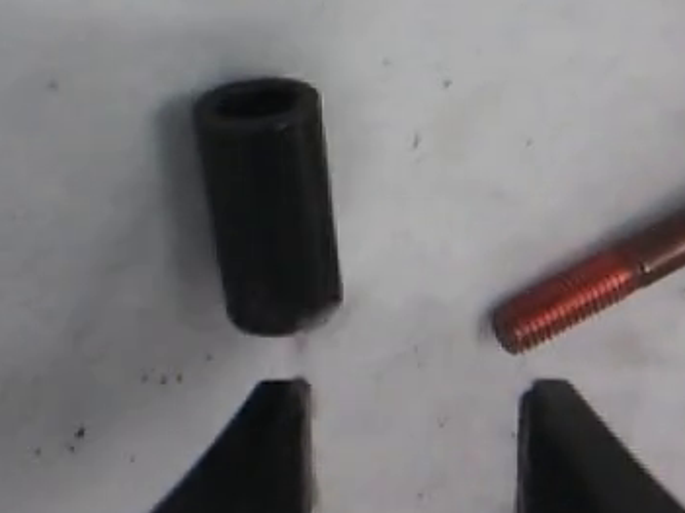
Measure the straight-line distance from the surface at [223, 359] to the surface at [668, 227]. Roughly is fine. Reply in plain English.
Just about 8 cm.

Which has the larger distance to the camera, the surface at [276, 20] or the surface at [223, 359]? Reply in plain English.
The farther one is the surface at [223, 359].

Say the depth of the surface at [139, 123]. Roughly is fine. Reply in plain English.
13 cm, roughly.

What is the Euclidean distance between the surface at [360, 313] and the surface at [443, 88]? Roughly is fine. Reply in plain English.
It's about 4 cm.

Which is farther out, the surface at [443, 88] or the surface at [668, 227]? Reply in plain English.
The surface at [668, 227] is farther.

The surface at [360, 313] — depth? Roughly is fine. Reply in plain English.
The surface at [360, 313] sits about 16 cm away.

So how far is the surface at [139, 123] from the surface at [609, 129]? Roughly is fine. Reply in plain English.
They're about 8 cm apart.

